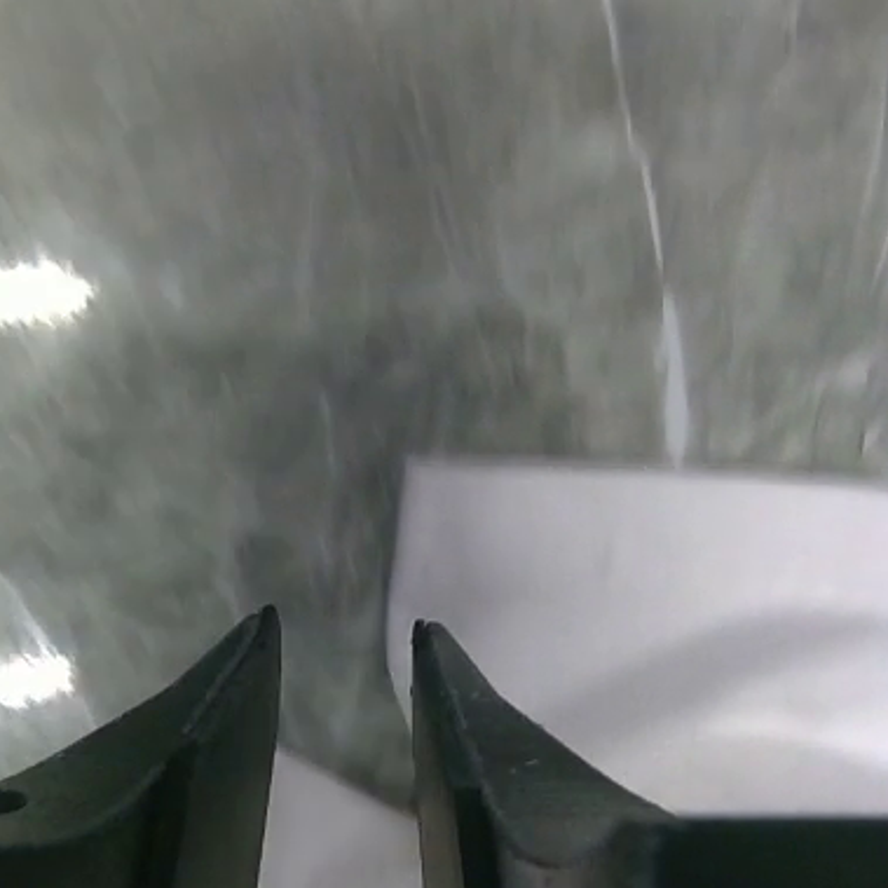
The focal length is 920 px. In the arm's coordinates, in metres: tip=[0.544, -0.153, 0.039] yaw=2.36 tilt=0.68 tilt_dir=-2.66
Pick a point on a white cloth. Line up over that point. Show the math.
White cloth: pixel (750, 645)
Where the gripper would land: (321, 595)
Offset right in the image ≈ 0.092 m
Offset up in the image ≈ -0.016 m
Image right, in the arm's axes = (cos(yaw), sin(yaw)) = (cos(2.36), sin(2.36)) = (-0.710, 0.704)
Image up, in the arm's axes = (-sin(yaw), cos(yaw)) = (-0.704, -0.710)
Move = offset right × image right + offset up × image up = 0.092 × (-0.710, 0.704) + (-0.016) × (-0.704, -0.710) = (-0.054, 0.076) m
Target = tip + move = (0.544, -0.153) + (-0.054, 0.076) = (0.490, -0.077) m
Length of the move = √((-0.054)² + 0.076²) = 0.093 m
Lined up to begin with (within 0.02 m)? 0.093 ≥ 0.02, so no
